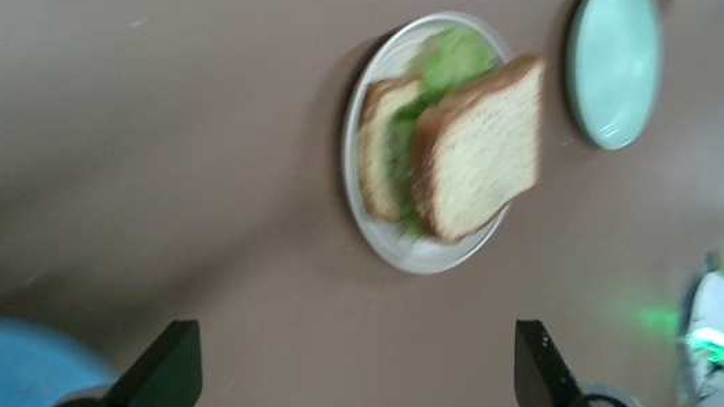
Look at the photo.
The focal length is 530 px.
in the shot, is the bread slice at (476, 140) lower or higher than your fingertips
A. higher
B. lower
A
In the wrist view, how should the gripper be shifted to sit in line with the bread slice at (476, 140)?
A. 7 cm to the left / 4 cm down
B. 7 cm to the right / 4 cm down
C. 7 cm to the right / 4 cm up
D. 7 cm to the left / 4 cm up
C
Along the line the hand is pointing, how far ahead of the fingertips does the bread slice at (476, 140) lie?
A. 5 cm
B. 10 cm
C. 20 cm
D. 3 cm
C
